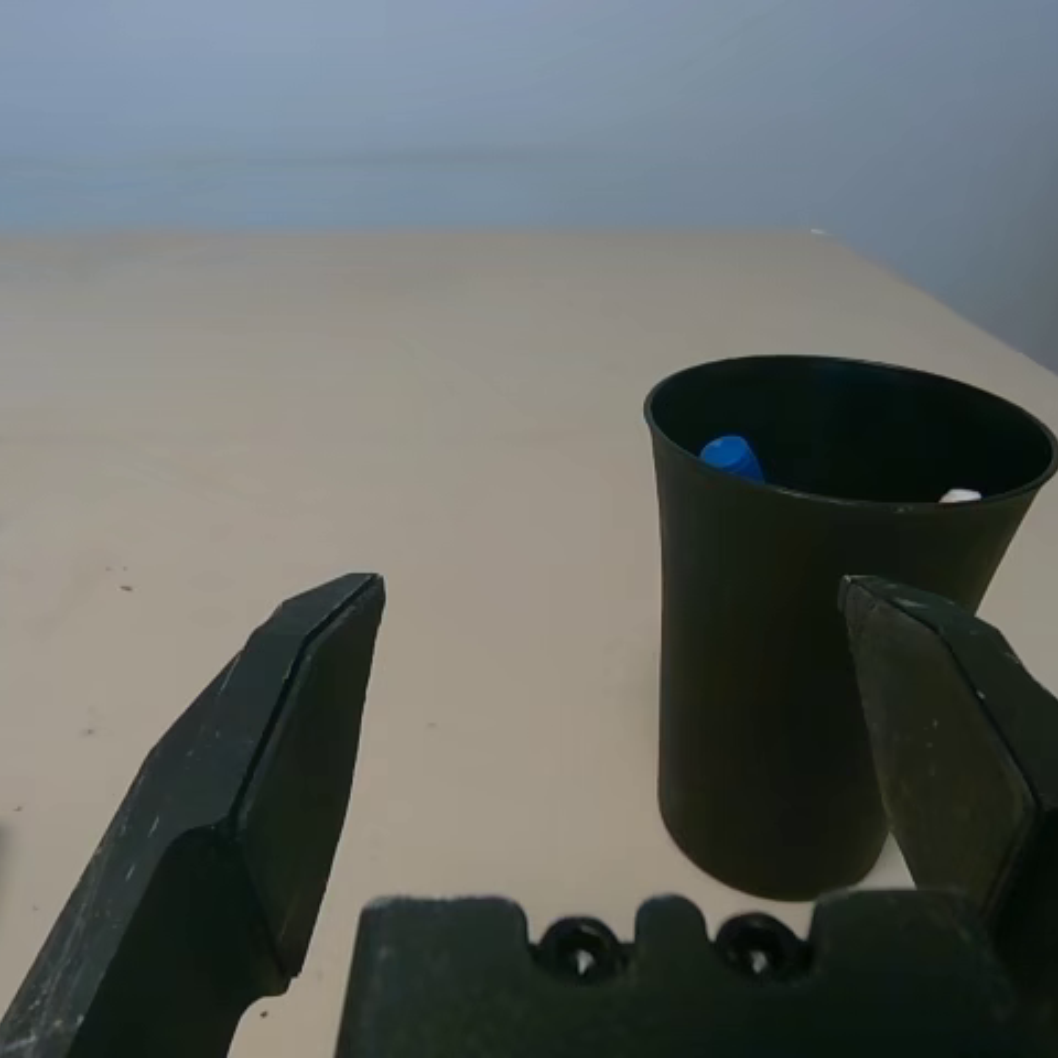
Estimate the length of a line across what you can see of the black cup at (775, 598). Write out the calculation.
Actual size ≈ 12.6 cm
Edges: (669, 829), (883, 367)
Size in the image = √((883 - 669)² + (829 - 367)²) = 509 px
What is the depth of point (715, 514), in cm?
16.5
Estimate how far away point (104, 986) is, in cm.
6.4
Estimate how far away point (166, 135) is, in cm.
120.1
